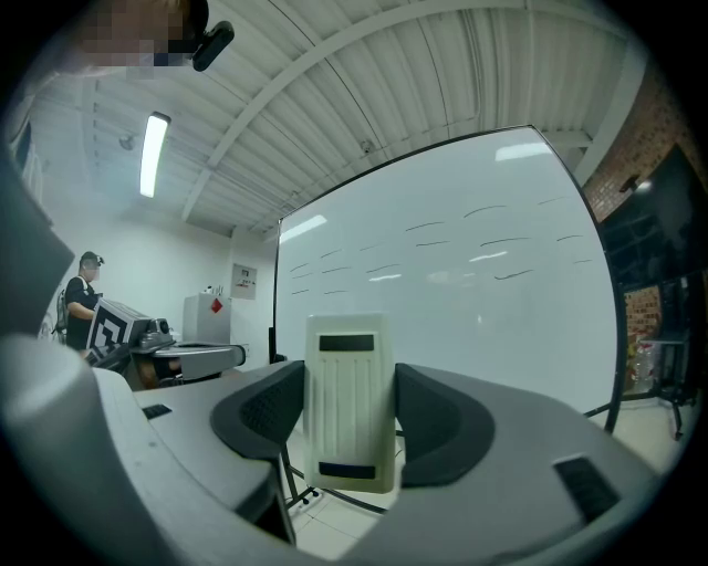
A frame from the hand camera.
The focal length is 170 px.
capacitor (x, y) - Not in this picture.
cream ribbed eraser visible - Y.
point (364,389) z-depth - 8.1 cm.
